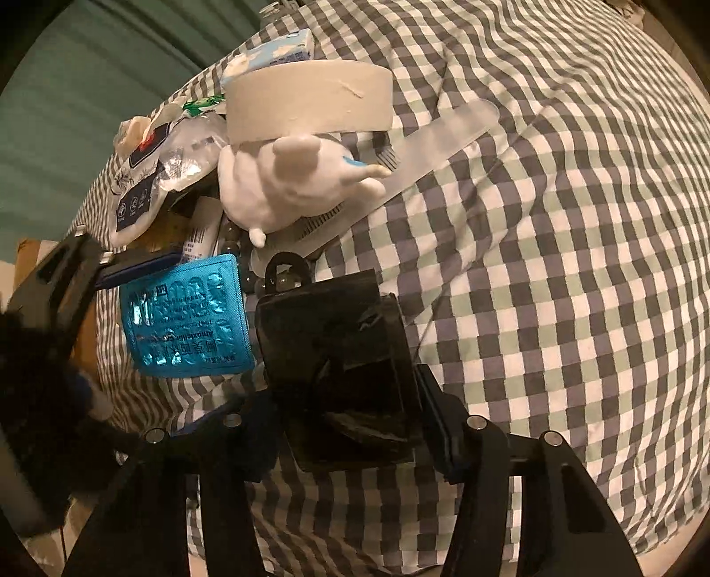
nearer the camera? the tape roll at (310, 100) or the point at (467, 338)
tape roll at (310, 100)

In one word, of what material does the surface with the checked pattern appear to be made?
Fabric

Is the gap between the camera and the black box at (341, 373) smaller than 4.5 cm? Answer yes or no.
no

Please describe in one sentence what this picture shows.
A black robotic gripper is positioned around a dark, glossy object above a checked cloth, beside a cluster of small items that includes a white figurine, a roll of tape and a blue blister pack.

What depth does the camera see the checked cloth at (554, 230) at in cm? A rough figure will do. Digits only.
9

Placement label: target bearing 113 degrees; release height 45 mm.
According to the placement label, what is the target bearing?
113 degrees

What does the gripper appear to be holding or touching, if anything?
A black, glossy, box-like object

What distance is the ruler at (425, 146) from the camera at in cm? A rough figure will do. Digits only.
12

